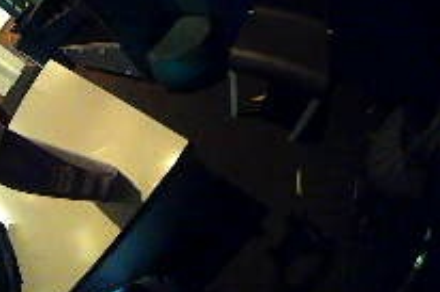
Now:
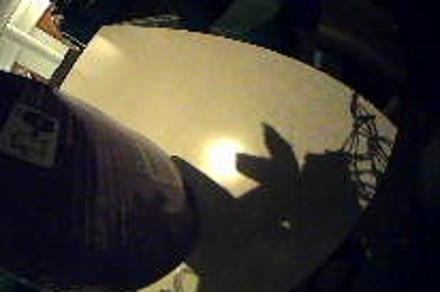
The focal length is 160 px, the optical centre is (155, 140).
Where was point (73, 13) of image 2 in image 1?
[31, 32]
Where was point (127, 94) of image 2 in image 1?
[56, 128]
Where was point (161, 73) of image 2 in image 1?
[74, 115]
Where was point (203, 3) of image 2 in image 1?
[144, 31]
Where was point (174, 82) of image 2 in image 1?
[78, 122]
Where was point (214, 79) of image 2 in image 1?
[94, 122]
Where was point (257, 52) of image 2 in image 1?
[116, 104]
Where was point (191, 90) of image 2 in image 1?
[84, 128]
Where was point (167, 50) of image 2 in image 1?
[80, 98]
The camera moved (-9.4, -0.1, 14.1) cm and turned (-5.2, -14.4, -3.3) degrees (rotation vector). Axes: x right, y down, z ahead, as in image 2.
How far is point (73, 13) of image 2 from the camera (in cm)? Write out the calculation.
In image 1: (31, 32)
Lens distortion: too large to triangulate
Estimated depth ≈ 168.2 cm
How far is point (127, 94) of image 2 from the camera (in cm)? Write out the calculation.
In image 1: (56, 128)
Lens distortion: too large to triangulate
Estimated depth ≈ 24.1 cm
